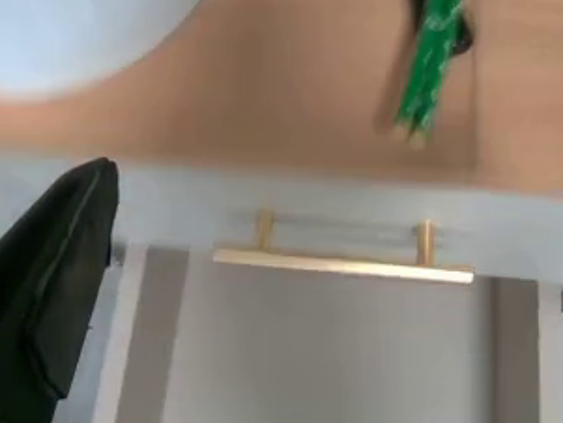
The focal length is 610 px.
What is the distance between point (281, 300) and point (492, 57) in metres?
0.405

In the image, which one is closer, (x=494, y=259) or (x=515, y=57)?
(x=515, y=57)

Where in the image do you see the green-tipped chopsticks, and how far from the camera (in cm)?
(433,38), 24.2 cm

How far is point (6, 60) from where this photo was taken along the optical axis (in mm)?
232

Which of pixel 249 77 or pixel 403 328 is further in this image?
pixel 403 328

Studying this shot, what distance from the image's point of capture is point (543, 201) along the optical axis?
0.228 meters

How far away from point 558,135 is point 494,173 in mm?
29

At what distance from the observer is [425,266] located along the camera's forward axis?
13.32 inches

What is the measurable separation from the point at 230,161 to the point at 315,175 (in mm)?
33

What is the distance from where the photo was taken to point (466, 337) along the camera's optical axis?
57.9cm

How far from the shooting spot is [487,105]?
234 millimetres

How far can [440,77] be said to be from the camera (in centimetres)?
23.8

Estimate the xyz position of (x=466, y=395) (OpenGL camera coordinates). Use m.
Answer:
(0.174, -0.173, -0.571)

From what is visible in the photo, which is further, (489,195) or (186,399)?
(186,399)

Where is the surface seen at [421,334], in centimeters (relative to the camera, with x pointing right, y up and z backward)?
(13.4, -11.7, -58.3)

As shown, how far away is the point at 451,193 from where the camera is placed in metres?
0.233

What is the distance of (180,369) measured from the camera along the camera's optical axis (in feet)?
2.007

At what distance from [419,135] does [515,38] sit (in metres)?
0.058
